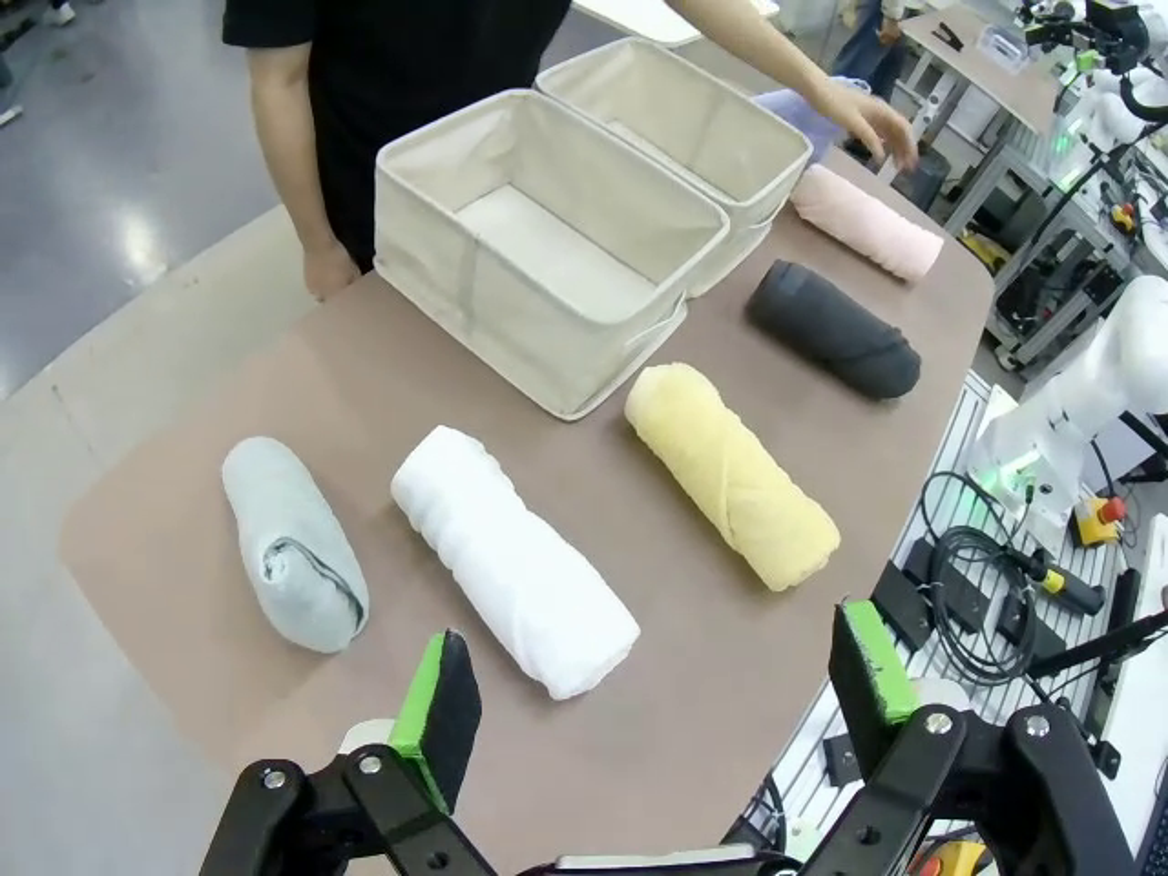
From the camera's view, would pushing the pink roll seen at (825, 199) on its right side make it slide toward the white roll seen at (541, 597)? yes
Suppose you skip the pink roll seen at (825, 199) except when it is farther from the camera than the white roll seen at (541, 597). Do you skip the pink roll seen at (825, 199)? no
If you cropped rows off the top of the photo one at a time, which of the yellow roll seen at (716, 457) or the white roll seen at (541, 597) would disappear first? the yellow roll
